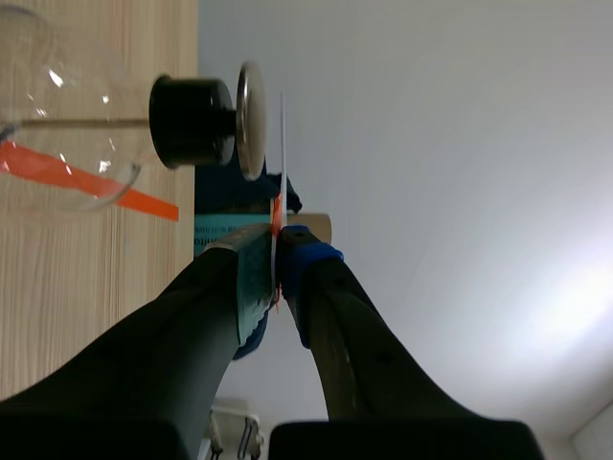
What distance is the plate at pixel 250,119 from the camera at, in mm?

About 145 millimeters

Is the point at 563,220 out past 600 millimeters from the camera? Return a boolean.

True

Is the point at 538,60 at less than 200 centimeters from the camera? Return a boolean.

True

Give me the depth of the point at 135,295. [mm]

About 360 millimeters

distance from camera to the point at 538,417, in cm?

About 201.3 centimeters

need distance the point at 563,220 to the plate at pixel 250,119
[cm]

About 130.0 centimeters

